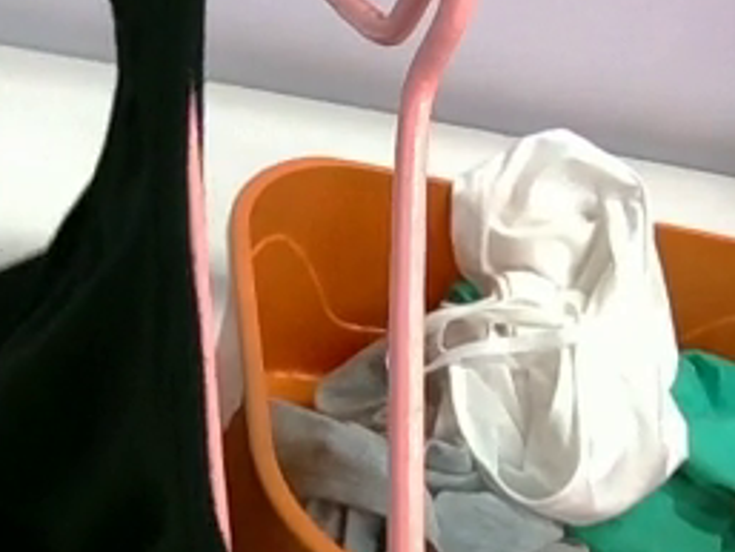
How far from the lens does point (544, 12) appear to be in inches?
38.90

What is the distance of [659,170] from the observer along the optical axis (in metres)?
1.070

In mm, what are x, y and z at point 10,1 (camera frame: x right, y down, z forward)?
(-267, -202, 893)

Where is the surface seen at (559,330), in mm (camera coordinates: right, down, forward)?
(93, 27, 543)

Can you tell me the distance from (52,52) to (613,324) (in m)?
0.536

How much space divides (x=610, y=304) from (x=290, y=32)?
449 millimetres

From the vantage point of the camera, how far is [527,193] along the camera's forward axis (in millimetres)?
621

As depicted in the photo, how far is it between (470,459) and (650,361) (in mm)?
108

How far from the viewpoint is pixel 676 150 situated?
111.4 cm

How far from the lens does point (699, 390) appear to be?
66.5 centimetres

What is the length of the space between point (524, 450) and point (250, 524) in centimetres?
14.0

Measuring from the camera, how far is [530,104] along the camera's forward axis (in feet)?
3.435

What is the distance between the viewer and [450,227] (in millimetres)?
629

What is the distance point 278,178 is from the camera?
0.572 meters

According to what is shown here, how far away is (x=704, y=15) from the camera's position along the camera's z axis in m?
1.021

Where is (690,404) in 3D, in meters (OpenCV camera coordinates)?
(0.191, 0.076, 0.653)
